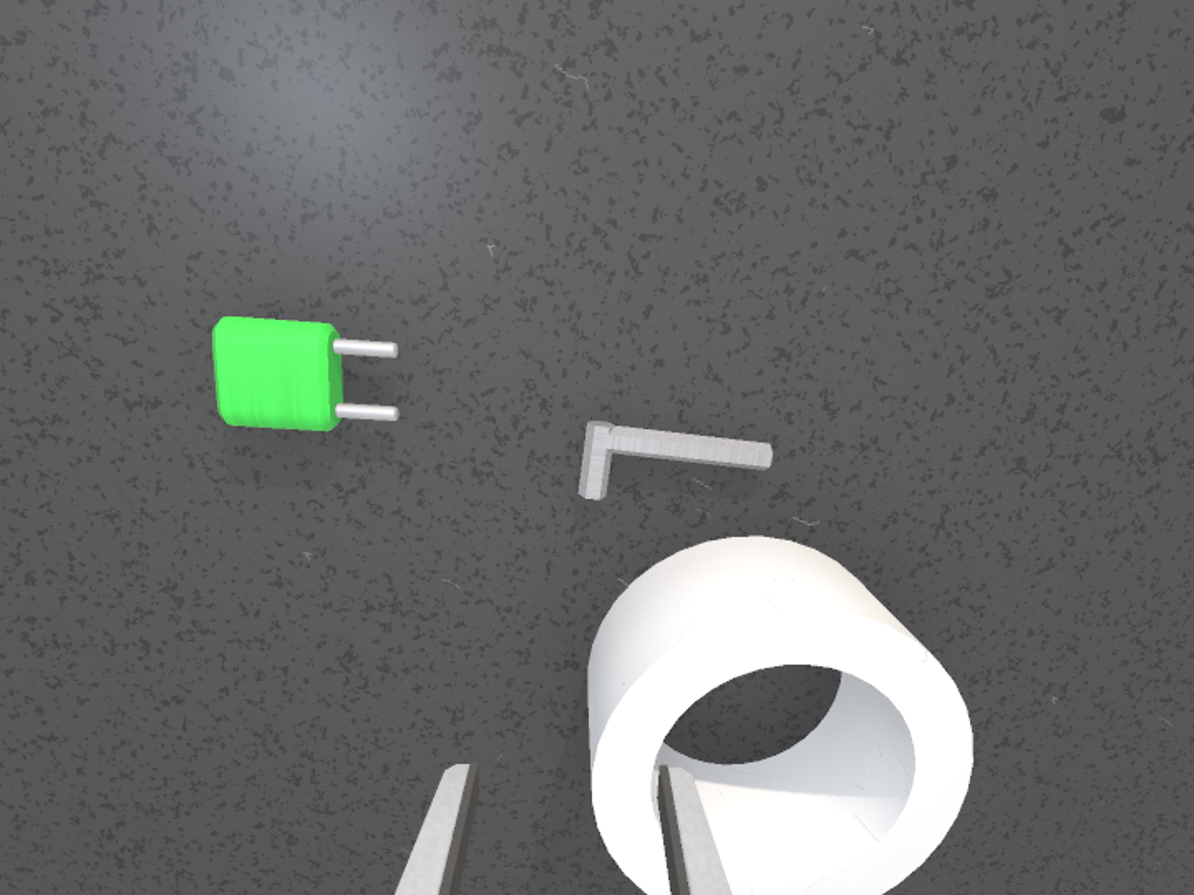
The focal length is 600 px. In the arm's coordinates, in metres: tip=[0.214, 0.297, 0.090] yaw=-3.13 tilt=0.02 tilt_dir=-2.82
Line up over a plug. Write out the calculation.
Plug: at (287, 373)
Spot straight below the gripper: (570, 504)
Error right in the picture ~ -0.082 m
Error up in the picture ~ 0.042 m
Picture right, in the arm's axes = (cos(yaw), sin(yaw)) = (cos(-3.13), sin(-3.13)) = (-1.000, -0.012)
Picture up, in the arm's axes = (-sin(yaw), cos(yaw)) = (0.012, -1.000)
Move = error right * picture right + error up * picture up = -0.082 * (-1.000, -0.012) + 0.042 * (0.012, -1.000) = (0.083, -0.041) m
New position = tip + move = (0.214, 0.297) + (0.083, -0.041) = (0.297, 0.256) m
Distance to move = sqrt(0.083**2 + (-0.041)**2) = 0.093 m
Lined up before the move (within 0.02 m)? 0.093 >= 0.02, so no
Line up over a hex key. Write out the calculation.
Hex key: at (660, 448)
Spot straight below the gripper: (570, 504)
Error right in the picture ~ 0.027 m
Error up in the picture ~ 0.022 m
Picture right, in the arm's axes = (cos(yaw), sin(yaw)) = (cos(-3.13), sin(-3.13)) = (-1.000, -0.012)
Picture up, in the arm's axes = (-sin(yaw), cos(yaw)) = (0.012, -1.000)
Move = error right * picture right + error up * picture up = 0.027 * (-1.000, -0.012) + 0.022 * (0.012, -1.000) = (-0.027, -0.022) m
New position = tip + move = (0.214, 0.297) + (-0.027, -0.022) = (0.187, 0.275) m
Distance to move = sqrt((-0.027)**2 + (-0.022)**2) = 0.035 m
Lined up before the move (within 0.02 m)? 0.035 >= 0.02, so no
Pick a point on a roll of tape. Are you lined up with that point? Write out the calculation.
Roll of tape: at (805, 794)
Spot straight below the gripper: (570, 504)
Error right in the picture ~ 0.083 m
Error up in the picture ~ -0.097 m
Picture right, in the arm's axes = (cos(yaw), sin(yaw)) = (cos(-3.13), sin(-3.13)) = (-1.000, -0.012)
Picture up, in the arm's axes = (-sin(yaw), cos(yaw)) = (0.012, -1.000)
Move = error right * picture right + error up * picture up = 0.083 * (-1.000, -0.012) + (-0.097) * (0.012, -1.000) = (-0.084, 0.096) m
New position = tip + move = (0.214, 0.297) + (-0.084, 0.096) = (0.130, 0.393) m
Distance to move = sqrt((-0.084)**2 + 0.096**2) = 0.128 m
Lined up (within 0.02 m)? 0.128 >= 0.02, so no
